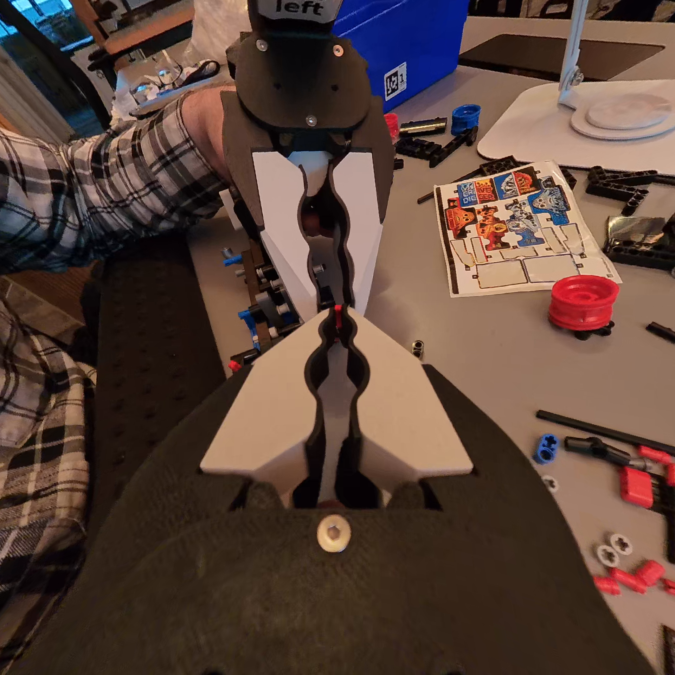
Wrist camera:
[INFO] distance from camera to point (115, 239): 31.9 centimetres
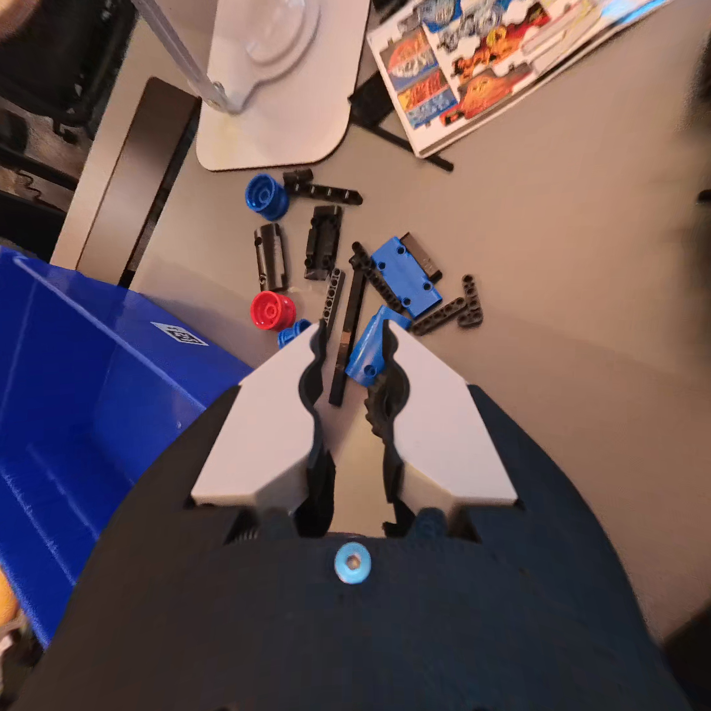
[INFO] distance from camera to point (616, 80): 16.5 centimetres
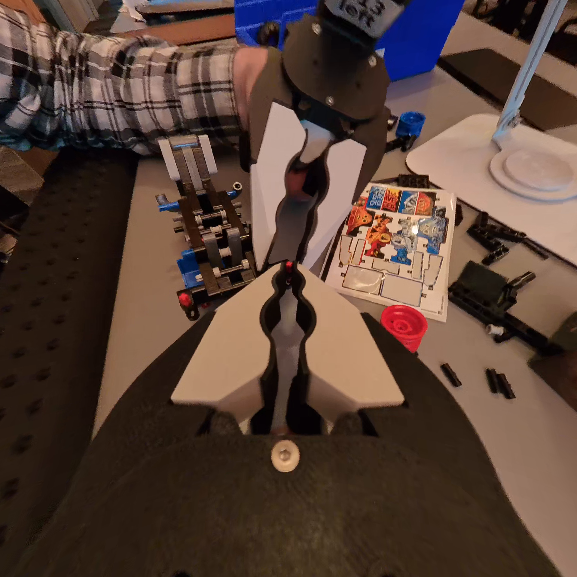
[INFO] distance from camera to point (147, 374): 7.0 centimetres
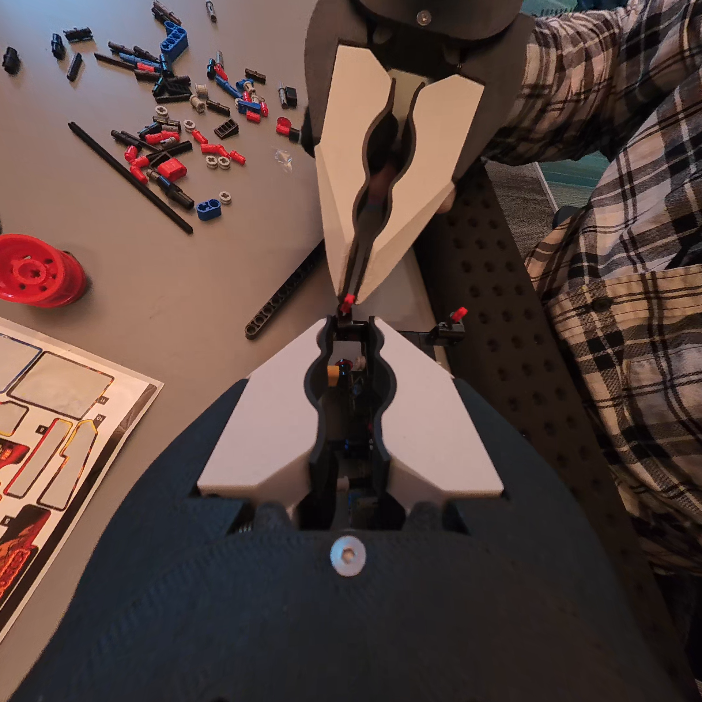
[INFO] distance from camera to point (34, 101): 18.0 centimetres
